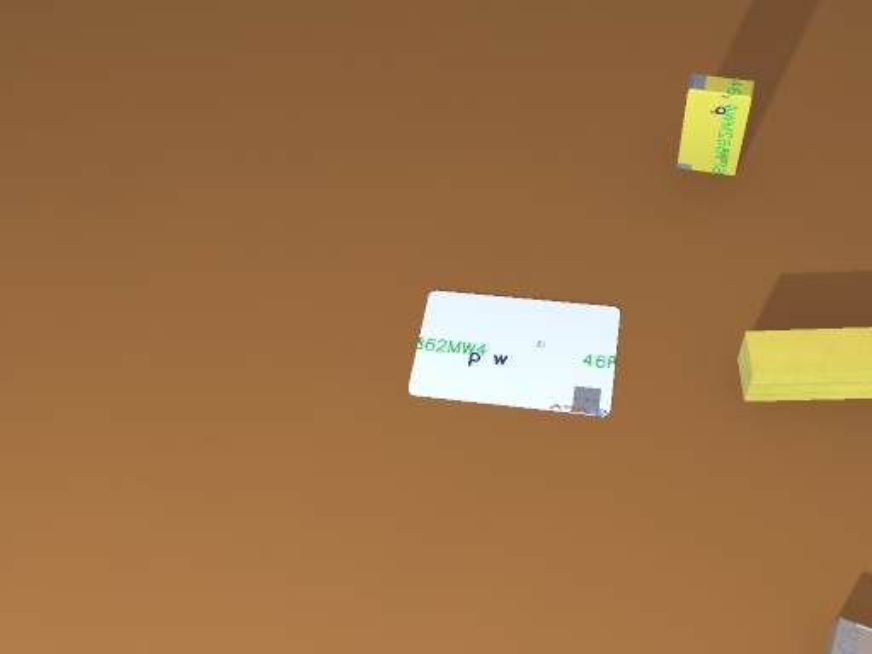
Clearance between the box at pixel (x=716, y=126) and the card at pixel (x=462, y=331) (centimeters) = 8.6
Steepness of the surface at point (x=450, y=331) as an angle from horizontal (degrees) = 0
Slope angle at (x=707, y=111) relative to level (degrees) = 90
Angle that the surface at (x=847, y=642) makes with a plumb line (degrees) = 89
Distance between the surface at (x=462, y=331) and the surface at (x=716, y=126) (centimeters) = 14.7
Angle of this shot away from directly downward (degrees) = 33
